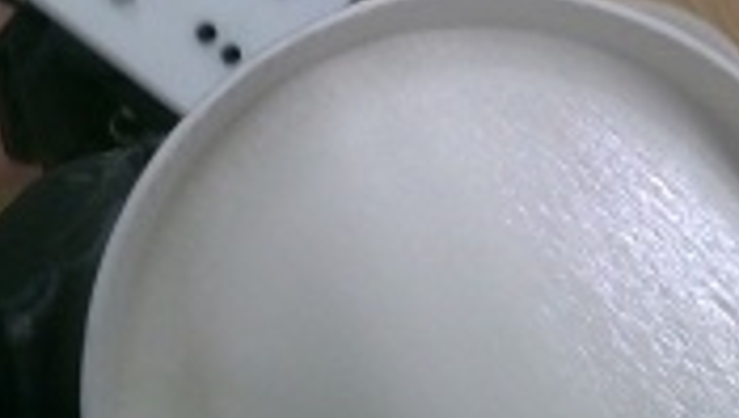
Operator: Give the depth of the point at (534, 179) relative to the camera.
Robot: Close to 8.3 cm.
Operator: Estimate the camera's range to the point at (314, 69).
Robot: Depth: 8.5 cm.
Operator: Find the depth of the point at (339, 35).
Robot: 8.4 cm from the camera.
Operator: Find the distance between the point at (259, 382) and the camera.
Robot: 7.9 cm, roughly.
Operator: How far away from the viewer does the point at (529, 116) sit?
Robot: Around 8.4 cm.
